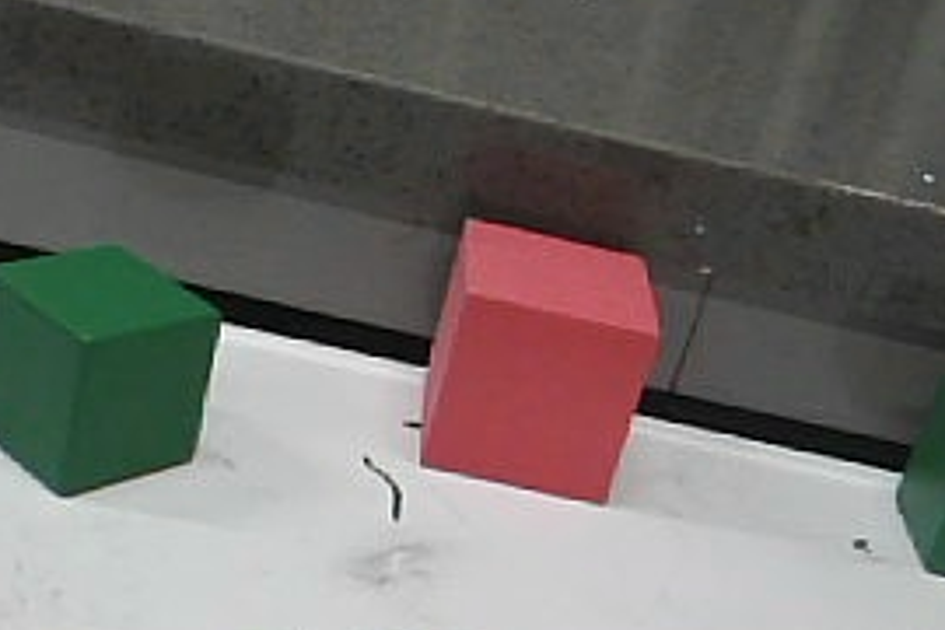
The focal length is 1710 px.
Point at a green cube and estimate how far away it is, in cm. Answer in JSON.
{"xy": [89, 362], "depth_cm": 44.6}
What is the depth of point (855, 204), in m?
0.550
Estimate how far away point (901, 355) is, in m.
0.576
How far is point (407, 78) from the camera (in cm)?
55.1
